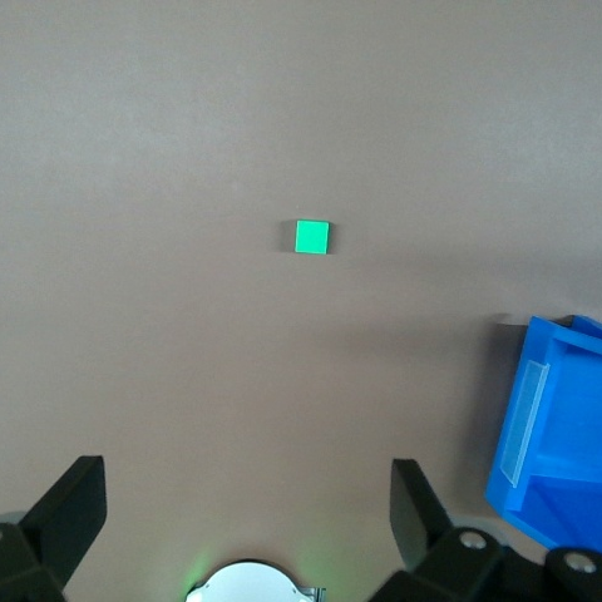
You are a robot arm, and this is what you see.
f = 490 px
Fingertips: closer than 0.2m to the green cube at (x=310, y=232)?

no

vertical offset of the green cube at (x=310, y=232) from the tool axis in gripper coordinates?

up by 0.111m

